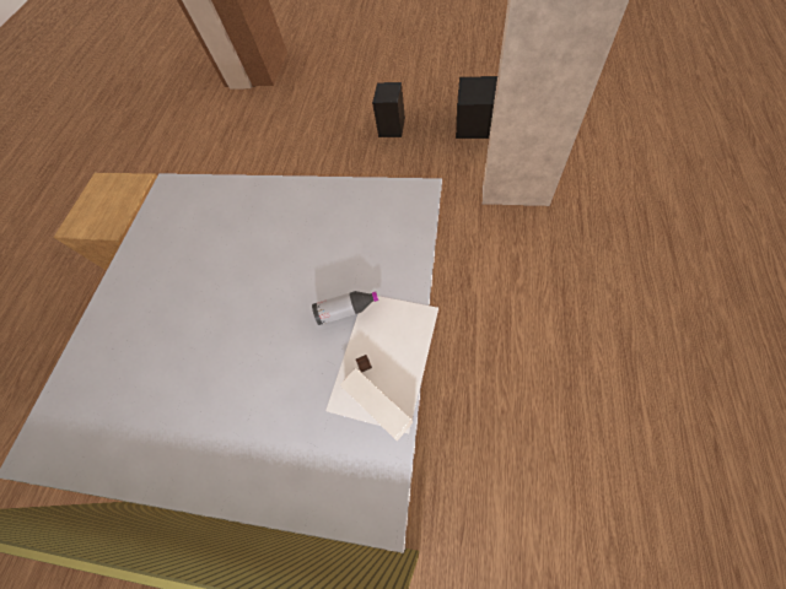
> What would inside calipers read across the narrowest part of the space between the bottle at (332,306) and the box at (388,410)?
approx. 171 millimeters
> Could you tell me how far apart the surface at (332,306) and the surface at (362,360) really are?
approx. 183 millimeters
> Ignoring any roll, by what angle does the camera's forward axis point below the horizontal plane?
approx. 62 deg
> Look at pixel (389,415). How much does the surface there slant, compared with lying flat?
approx. 0 deg
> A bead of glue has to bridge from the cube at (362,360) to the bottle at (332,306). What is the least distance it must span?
approx. 133 millimeters
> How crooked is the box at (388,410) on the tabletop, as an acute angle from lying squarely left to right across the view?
approx. 42 deg
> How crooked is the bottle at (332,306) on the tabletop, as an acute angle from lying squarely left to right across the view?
approx. 16 deg
